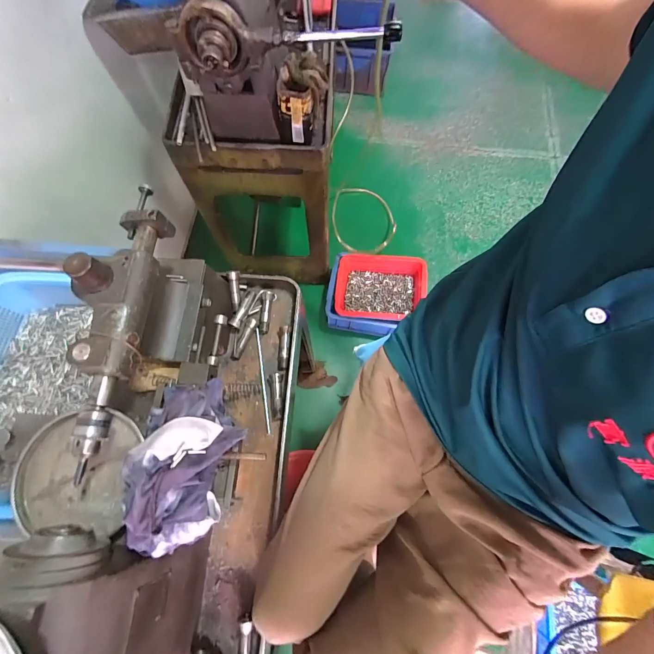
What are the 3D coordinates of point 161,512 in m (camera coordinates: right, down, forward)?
(-0.163, 0.183, 0.333)

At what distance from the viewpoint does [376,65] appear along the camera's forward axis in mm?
1638

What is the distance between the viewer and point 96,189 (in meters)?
1.012

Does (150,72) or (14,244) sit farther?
(150,72)

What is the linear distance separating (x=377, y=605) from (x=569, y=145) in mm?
2146

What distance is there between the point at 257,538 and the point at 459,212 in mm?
1497

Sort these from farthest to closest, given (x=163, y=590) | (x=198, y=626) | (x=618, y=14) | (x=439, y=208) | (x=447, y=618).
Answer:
1. (x=439, y=208)
2. (x=198, y=626)
3. (x=163, y=590)
4. (x=447, y=618)
5. (x=618, y=14)

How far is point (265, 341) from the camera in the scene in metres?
0.630

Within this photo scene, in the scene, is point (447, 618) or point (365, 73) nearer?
point (447, 618)

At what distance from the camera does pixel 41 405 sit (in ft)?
1.742

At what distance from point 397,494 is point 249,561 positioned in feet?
0.904

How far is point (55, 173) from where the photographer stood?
918 millimetres

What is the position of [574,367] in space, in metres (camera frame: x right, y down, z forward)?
(0.164, 0.027, 0.224)

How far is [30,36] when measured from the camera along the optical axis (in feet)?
2.531

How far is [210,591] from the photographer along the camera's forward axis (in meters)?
0.507

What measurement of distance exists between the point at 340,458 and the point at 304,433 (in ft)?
2.756

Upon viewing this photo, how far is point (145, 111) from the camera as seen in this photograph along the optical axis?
42.24 inches

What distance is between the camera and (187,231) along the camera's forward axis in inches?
54.47

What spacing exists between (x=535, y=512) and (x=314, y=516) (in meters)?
0.248

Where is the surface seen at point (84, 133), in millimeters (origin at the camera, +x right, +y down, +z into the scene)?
(-687, -548, 956)

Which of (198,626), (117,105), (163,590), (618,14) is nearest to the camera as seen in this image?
(618,14)

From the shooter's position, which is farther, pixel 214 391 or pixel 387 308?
pixel 387 308

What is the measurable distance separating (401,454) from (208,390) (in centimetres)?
24.5
